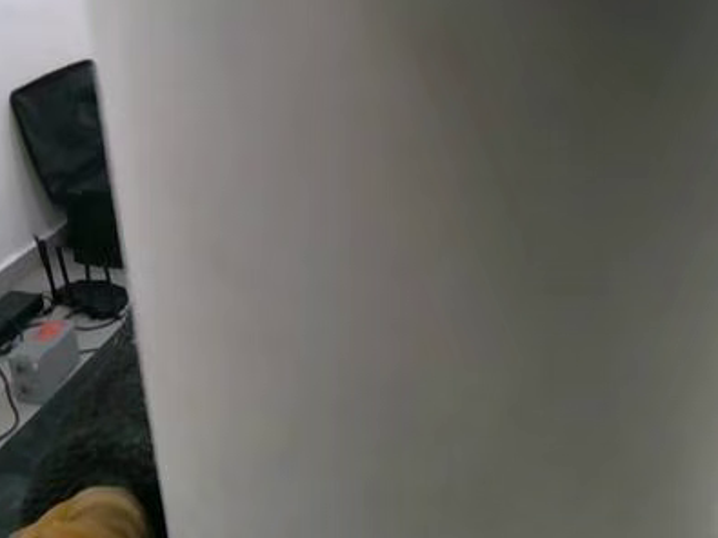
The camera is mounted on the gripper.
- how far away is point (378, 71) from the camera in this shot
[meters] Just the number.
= 0.043
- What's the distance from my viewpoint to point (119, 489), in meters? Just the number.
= 0.070
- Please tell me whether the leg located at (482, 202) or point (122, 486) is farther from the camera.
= point (122, 486)
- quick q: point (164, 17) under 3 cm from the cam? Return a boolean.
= False
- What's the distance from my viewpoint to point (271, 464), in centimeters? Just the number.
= 5.8
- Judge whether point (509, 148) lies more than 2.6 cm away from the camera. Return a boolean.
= True
